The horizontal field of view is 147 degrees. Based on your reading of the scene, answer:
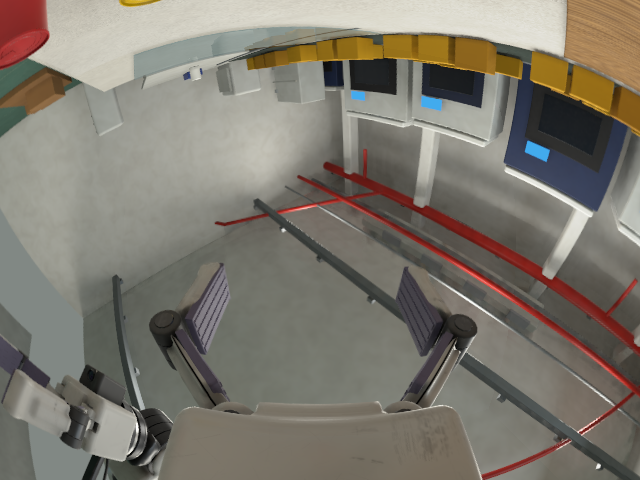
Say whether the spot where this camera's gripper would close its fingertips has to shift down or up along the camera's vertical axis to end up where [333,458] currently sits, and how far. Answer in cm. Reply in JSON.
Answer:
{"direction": "down", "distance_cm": 2.0}

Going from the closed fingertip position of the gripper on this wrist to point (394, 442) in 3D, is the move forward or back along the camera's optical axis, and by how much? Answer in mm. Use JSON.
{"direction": "back", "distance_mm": 95}

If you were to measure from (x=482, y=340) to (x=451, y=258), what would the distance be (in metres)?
1.670

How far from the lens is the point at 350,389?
333.9cm

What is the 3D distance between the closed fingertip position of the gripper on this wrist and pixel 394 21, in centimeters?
131.5

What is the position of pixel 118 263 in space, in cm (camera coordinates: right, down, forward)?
(-494.1, 57.6, 471.1)

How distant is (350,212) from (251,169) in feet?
9.616

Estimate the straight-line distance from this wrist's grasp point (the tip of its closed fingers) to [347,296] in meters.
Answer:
4.754

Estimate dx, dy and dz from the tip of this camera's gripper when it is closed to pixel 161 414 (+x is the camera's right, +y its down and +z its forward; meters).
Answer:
(-0.186, 0.185, 0.070)

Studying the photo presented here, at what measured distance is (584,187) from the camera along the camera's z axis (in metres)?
1.955

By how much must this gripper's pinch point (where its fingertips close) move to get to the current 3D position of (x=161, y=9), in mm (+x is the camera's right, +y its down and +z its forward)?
(-355, -544, 171)

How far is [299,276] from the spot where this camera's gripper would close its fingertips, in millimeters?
5168

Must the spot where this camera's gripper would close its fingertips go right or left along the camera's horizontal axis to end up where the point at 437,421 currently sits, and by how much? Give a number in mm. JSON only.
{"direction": "right", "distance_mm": 30}

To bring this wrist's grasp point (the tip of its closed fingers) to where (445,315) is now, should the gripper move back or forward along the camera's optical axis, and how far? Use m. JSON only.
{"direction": "back", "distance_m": 0.038}

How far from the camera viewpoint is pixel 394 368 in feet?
11.555

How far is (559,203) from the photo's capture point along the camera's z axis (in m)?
3.475

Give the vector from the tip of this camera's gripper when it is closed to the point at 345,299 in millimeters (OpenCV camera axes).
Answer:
(493, 1119, 4551)

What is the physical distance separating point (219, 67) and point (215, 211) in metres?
3.661

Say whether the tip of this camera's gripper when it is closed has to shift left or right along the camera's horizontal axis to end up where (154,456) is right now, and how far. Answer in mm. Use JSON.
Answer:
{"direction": "left", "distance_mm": 169}

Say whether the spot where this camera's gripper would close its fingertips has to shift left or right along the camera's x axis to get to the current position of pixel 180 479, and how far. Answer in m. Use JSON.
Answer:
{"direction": "left", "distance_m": 0.024}
